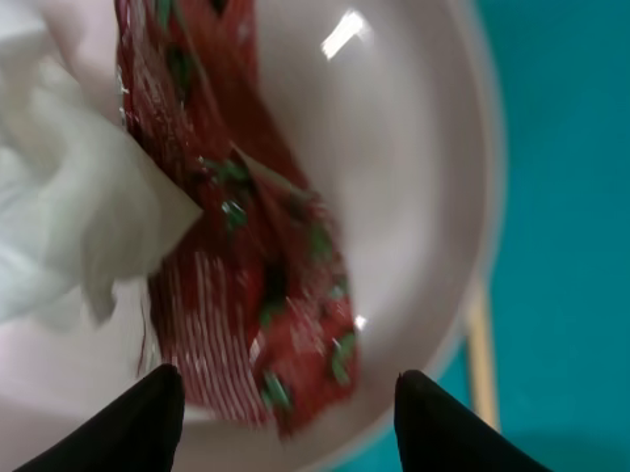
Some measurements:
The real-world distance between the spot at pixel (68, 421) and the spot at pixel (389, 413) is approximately 4.2 inches.
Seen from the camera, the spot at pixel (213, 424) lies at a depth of 5.7 inches.
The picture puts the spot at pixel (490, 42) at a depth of 4.5 inches.
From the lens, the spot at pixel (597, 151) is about 5.0 inches away.
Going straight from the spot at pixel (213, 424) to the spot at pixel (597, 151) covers 5.8 inches.
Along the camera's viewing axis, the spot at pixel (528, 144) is 4.9 inches out.
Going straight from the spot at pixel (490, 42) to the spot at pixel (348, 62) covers 1.5 inches.
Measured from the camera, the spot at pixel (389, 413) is 5.1 inches away.
